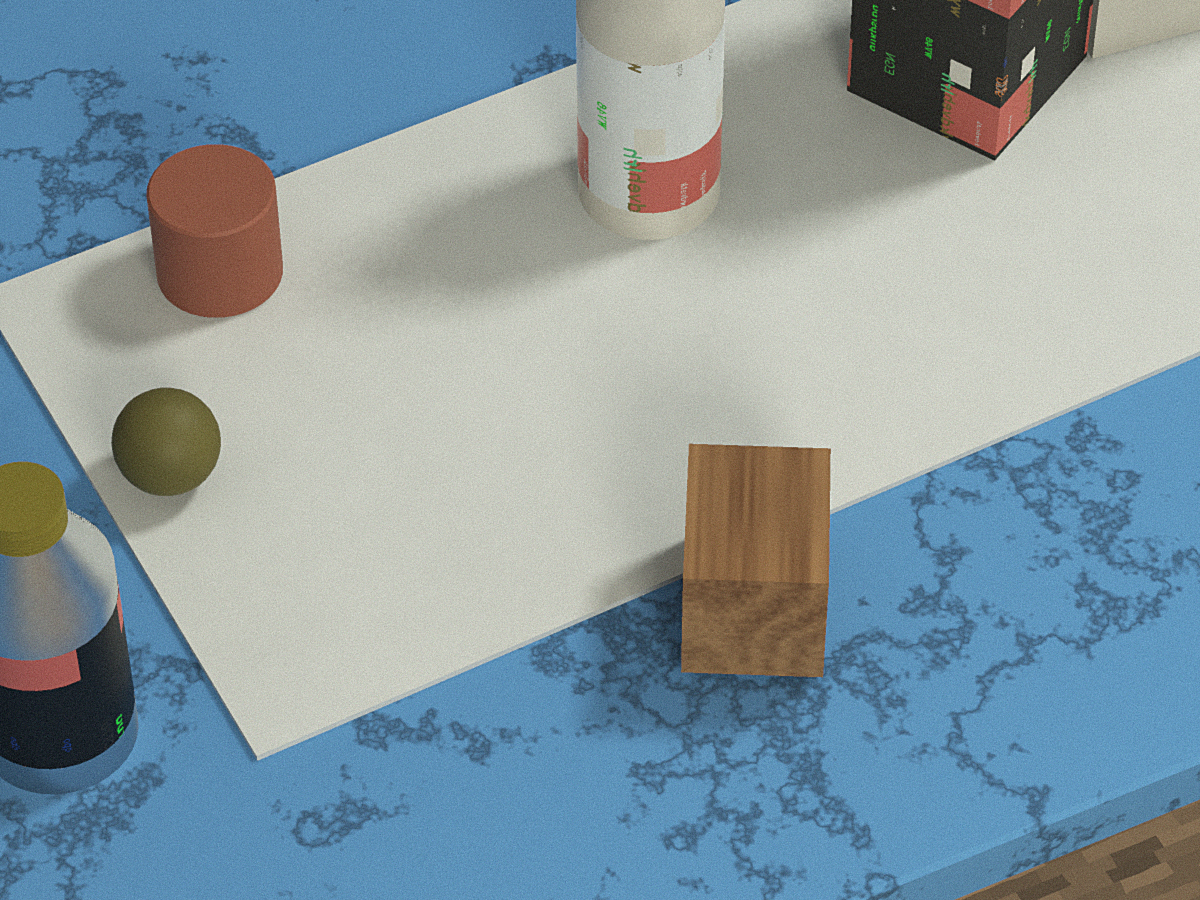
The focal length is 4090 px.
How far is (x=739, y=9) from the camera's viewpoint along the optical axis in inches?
65.58

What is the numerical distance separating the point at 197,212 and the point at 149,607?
0.515 ft

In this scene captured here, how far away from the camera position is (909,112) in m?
1.620

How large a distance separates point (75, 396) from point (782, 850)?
33.0 cm

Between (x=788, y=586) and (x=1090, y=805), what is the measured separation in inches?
5.11

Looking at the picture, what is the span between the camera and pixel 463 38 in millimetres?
1659

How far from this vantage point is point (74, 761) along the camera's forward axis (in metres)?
1.405

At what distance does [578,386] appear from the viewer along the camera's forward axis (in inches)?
60.41

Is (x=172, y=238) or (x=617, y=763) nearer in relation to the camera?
(x=617, y=763)

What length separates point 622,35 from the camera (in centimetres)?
150.2

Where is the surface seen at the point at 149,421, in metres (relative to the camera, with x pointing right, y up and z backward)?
(-0.162, 0.010, -1.473)

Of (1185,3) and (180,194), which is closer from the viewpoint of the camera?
(180,194)

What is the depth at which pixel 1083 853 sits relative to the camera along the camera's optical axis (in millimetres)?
2173

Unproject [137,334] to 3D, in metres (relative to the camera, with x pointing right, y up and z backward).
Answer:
(-0.176, 0.044, -1.552)

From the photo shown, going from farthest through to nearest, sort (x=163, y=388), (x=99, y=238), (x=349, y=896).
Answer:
(x=99, y=238) → (x=163, y=388) → (x=349, y=896)

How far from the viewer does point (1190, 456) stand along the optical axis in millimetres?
1515

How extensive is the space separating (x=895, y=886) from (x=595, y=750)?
11.7 centimetres
